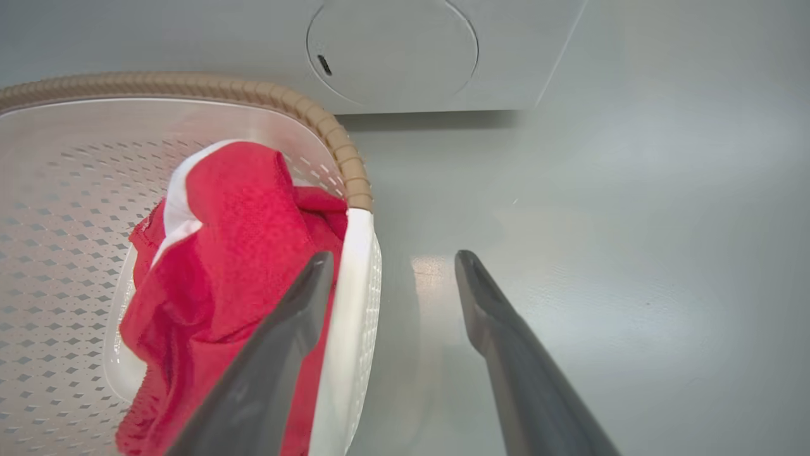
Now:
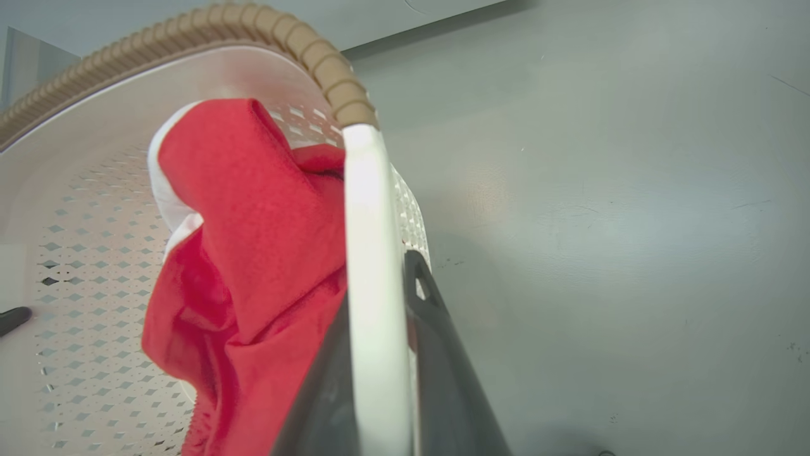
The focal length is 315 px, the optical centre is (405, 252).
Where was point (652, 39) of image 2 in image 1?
[643, 214]
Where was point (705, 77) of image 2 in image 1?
[709, 287]
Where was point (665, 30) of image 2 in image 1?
[660, 205]
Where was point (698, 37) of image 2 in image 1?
[703, 226]
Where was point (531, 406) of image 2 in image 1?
out of view
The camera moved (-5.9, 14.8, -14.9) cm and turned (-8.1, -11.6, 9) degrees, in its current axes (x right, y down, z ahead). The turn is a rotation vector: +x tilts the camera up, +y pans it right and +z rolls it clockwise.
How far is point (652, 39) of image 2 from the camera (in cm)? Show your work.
Same point in image 1: (643, 214)
Lens distortion: too large to triangulate
Depth ≈ 34.1 cm
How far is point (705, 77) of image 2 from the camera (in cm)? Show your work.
Same point in image 1: (709, 287)
Lens distortion: too large to triangulate
Depth ≈ 32.3 cm
